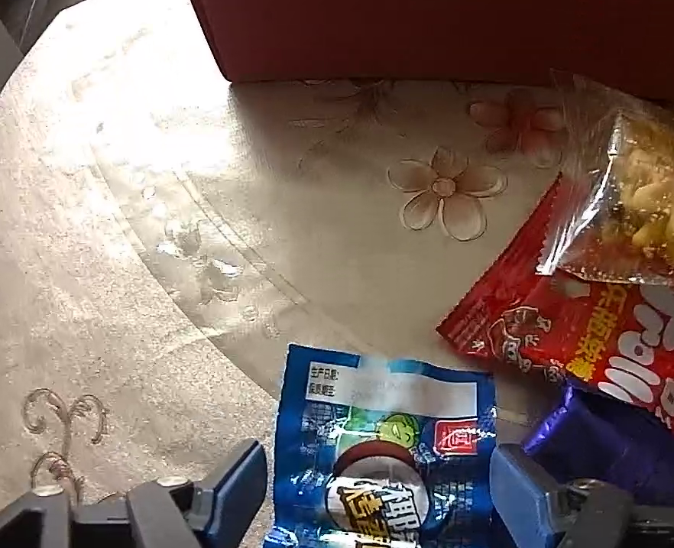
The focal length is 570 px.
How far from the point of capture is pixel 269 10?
0.200 m

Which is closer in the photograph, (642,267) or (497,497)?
(497,497)

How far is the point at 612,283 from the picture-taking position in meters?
0.165

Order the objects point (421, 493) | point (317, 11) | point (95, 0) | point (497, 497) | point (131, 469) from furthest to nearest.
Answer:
point (95, 0) > point (317, 11) > point (131, 469) > point (421, 493) > point (497, 497)

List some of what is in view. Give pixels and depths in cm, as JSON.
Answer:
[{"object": "purple packet", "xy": [618, 449], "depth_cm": 14.4}, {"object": "red packet", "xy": [618, 342], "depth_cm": 16.3}, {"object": "blue packet", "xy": [385, 457], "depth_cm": 15.3}, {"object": "red box", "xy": [511, 14], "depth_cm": 18.8}, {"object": "round table", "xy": [129, 251], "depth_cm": 21.1}]

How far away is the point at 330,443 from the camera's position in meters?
0.158

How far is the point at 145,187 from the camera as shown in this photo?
0.222 meters

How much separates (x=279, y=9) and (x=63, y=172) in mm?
118

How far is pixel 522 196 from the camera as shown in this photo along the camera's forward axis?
0.203 m

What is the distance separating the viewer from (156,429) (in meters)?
0.181

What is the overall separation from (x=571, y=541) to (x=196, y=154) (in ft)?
0.653

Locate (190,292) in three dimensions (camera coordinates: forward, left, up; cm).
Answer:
(20.0, 5.3, -0.6)

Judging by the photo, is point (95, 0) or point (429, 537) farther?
point (95, 0)

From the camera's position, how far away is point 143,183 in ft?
0.733

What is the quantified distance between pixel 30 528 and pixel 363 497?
0.093 metres

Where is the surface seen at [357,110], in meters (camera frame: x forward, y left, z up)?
(0.226, -0.008, 0.067)

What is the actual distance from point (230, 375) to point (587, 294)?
0.391 feet

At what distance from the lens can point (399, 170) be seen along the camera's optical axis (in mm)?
212
